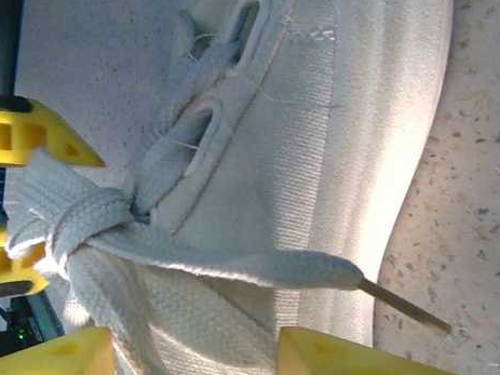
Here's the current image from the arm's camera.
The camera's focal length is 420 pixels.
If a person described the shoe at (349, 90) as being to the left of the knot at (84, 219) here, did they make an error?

yes

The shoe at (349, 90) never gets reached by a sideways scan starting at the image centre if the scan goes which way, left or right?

left

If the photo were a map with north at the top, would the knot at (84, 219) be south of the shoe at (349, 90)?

yes

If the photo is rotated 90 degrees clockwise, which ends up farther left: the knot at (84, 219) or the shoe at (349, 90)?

the knot

